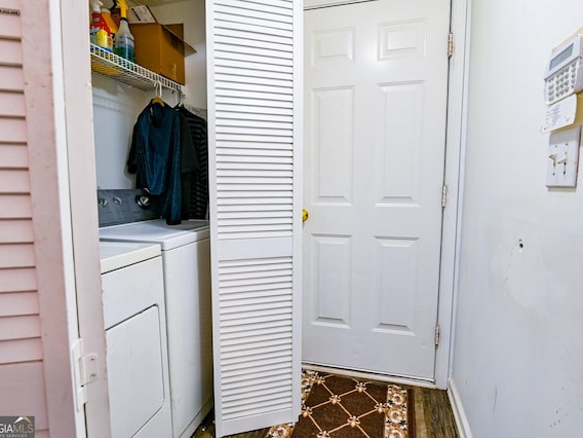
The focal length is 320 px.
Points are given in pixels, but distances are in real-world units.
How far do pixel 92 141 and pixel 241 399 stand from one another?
1435 mm

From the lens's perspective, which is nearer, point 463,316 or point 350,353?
point 463,316

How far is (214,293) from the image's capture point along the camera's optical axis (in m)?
1.45

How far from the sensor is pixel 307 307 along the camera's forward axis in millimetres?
2035

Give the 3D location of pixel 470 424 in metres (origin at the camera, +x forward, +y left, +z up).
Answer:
(1.38, -0.78, -0.89)

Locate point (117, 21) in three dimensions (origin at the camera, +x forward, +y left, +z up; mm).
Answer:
(1619, 867, 985)

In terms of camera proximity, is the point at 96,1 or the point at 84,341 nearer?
the point at 84,341

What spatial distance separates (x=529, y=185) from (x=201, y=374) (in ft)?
5.06

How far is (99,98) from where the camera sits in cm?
166

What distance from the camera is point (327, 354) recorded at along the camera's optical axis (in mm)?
2029

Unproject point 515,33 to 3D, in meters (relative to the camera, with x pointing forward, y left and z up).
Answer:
(1.05, -0.74, 0.61)

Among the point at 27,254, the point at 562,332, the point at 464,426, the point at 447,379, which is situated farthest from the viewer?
the point at 447,379

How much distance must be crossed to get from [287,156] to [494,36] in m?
0.97

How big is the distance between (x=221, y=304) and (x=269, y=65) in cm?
109

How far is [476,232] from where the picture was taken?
4.72 ft

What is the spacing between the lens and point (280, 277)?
1.53m

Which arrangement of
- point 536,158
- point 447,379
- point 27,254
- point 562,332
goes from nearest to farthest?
point 27,254, point 562,332, point 536,158, point 447,379

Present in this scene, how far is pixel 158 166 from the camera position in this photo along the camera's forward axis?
5.60 feet

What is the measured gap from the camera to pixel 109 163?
1722mm

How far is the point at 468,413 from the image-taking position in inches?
56.1

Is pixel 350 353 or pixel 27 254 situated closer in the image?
pixel 27 254

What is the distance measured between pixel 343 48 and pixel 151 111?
3.67 feet

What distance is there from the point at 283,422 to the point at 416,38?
2104 millimetres
